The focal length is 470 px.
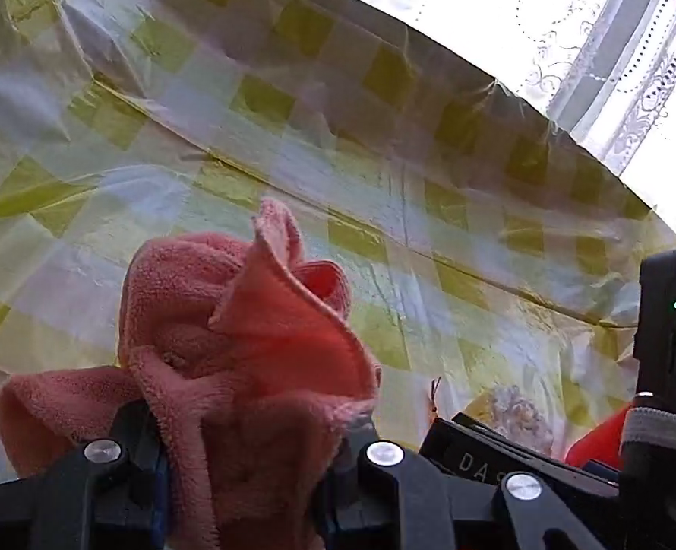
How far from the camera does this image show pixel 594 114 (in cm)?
65.8

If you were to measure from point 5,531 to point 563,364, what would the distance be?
18.14 inches

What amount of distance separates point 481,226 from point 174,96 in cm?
35.3

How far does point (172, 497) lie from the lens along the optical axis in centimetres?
7.8

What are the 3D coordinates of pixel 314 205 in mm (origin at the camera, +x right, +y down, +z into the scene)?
(-19, -58, 394)

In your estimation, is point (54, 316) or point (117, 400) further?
point (54, 316)

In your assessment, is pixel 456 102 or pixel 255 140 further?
pixel 456 102

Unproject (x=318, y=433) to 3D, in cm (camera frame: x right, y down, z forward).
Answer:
(-0.3, 3.0, 8.4)

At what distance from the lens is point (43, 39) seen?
0.811 ft

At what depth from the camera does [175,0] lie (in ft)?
1.283

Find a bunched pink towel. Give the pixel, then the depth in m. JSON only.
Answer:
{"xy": [239, 372], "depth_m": 0.091}

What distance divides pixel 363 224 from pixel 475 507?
13.72 inches

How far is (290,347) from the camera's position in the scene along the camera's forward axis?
9.4cm

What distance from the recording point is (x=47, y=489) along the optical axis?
0.200 feet

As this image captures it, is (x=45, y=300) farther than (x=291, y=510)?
Yes

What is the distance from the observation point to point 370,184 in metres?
0.458

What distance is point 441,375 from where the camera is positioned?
31.2 centimetres

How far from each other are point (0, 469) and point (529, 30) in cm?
74.5
